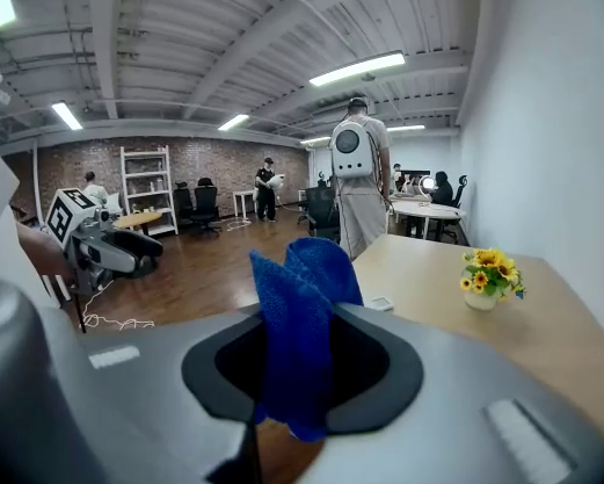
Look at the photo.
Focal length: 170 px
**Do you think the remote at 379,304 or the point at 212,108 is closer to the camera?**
the remote at 379,304

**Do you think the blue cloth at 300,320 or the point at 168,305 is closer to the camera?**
the blue cloth at 300,320

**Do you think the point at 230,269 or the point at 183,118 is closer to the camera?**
the point at 230,269

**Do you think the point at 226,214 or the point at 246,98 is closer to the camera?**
the point at 246,98

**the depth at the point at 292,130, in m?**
about 4.82 metres

